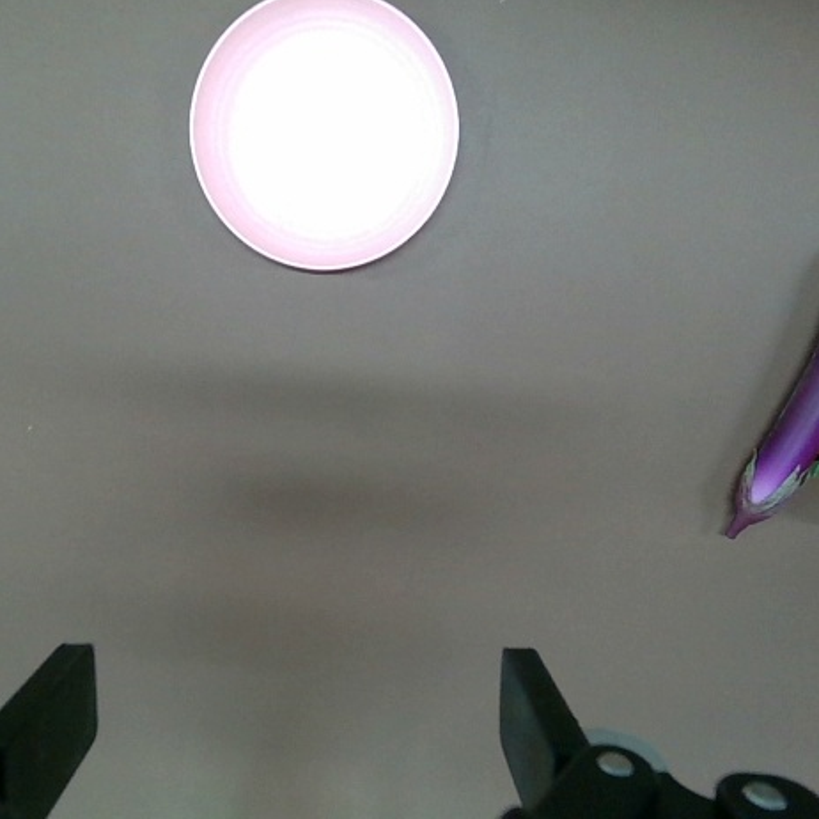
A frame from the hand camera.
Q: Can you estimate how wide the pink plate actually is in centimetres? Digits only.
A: 19.6
